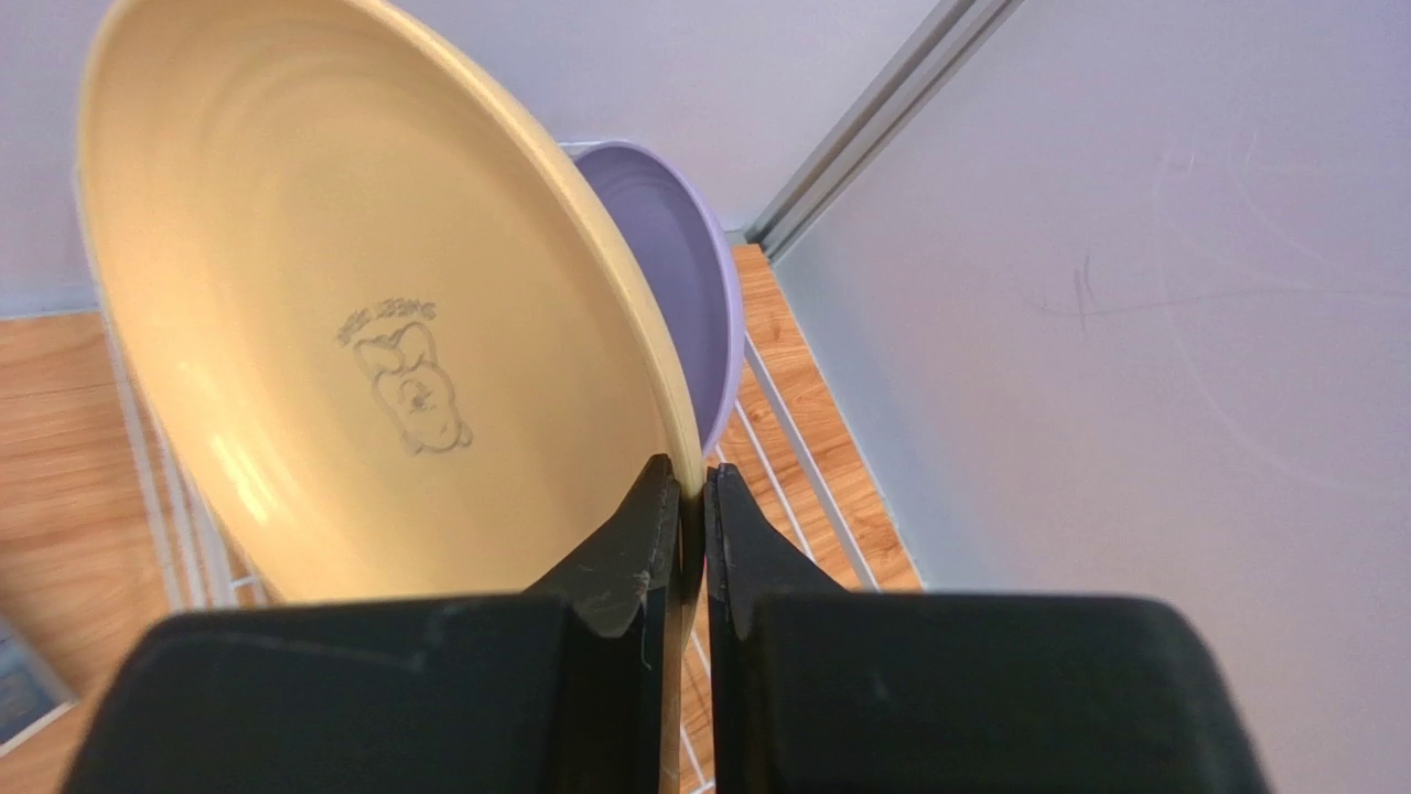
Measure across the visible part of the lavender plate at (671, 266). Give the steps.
Physical size: about 14.7 cm
Opposite edges: (621, 141), (737, 393)
Apparent size = sqrt((737 - 621)^2 + (393 - 141)^2) = 277 px
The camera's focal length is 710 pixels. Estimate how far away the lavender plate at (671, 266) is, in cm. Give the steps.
Depth = focal length * physical size / apparent size = 710 * 14.7 / 277 = 37.7 cm
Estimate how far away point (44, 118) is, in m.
0.29
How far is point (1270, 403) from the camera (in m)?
0.39
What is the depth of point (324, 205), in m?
0.17
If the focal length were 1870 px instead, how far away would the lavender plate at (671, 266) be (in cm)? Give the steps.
Depth = focal length * physical size / apparent size = 1870 * 14.7 / 277 = 99.2 cm
